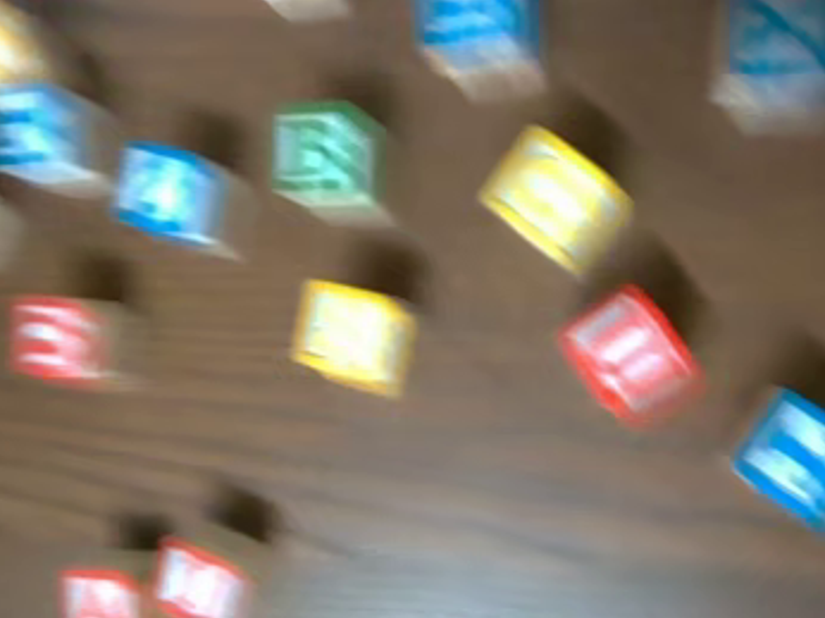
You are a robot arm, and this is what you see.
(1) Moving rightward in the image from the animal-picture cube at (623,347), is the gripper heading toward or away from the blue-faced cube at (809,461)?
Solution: Toward
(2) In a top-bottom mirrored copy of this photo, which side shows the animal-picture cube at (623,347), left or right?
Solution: Right
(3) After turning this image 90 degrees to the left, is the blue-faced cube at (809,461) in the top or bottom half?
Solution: Top
